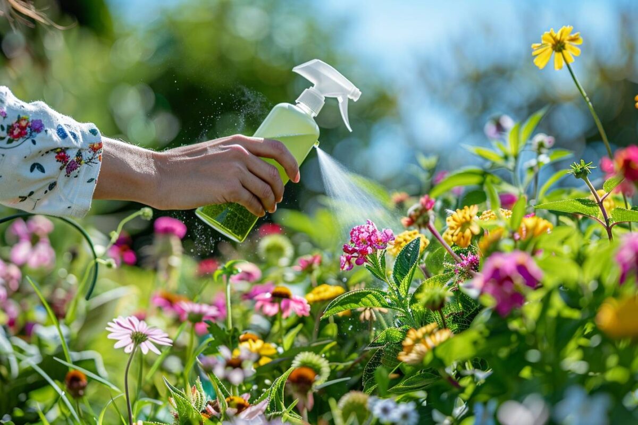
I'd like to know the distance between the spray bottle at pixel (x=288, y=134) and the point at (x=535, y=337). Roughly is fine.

17 in

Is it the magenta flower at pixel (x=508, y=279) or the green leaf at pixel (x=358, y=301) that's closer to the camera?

the magenta flower

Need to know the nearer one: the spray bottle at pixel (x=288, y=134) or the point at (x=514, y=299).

the point at (x=514, y=299)

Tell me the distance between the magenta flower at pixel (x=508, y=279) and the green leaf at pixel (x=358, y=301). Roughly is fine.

10 in

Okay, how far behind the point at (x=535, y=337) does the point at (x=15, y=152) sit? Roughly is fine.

9 in

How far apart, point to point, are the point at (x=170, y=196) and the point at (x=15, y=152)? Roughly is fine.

6 in

